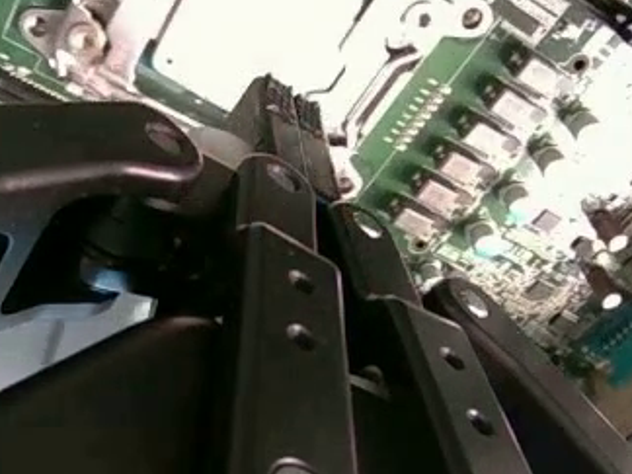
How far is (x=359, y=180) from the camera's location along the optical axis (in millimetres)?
230

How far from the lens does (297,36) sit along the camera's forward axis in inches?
7.70

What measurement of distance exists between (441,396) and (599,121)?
0.144 m

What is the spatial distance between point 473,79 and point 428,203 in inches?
1.44

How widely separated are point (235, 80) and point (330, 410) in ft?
0.443

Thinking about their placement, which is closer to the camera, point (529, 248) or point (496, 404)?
point (496, 404)

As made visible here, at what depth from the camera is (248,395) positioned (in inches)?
3.00

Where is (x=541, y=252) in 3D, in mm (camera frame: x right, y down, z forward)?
(69, 5, 250)

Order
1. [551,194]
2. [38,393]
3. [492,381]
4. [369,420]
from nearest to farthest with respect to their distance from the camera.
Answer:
[38,393] < [369,420] < [492,381] < [551,194]

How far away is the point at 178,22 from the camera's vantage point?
0.190 m

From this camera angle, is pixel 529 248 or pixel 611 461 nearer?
pixel 611 461

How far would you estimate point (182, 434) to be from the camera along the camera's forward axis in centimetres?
7.7

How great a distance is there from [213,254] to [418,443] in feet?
0.134

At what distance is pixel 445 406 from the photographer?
0.305 feet

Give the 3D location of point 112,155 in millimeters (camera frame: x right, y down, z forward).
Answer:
(-28, -11, 105)

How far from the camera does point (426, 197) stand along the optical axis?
0.227 meters

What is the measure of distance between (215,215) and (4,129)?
0.118 feet

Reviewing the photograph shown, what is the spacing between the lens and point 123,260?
114mm

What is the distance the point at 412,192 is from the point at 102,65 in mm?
94

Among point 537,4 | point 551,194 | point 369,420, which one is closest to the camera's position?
point 369,420

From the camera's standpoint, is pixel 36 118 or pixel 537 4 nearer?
pixel 36 118

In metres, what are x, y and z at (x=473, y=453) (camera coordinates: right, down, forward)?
(0.017, 0.024, 0.088)

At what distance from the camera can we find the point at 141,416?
0.075 metres
